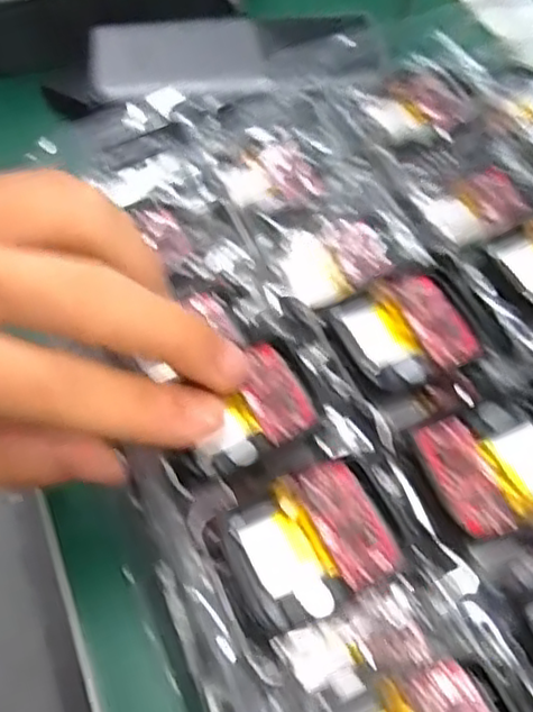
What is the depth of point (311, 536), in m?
0.181
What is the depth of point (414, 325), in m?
0.220
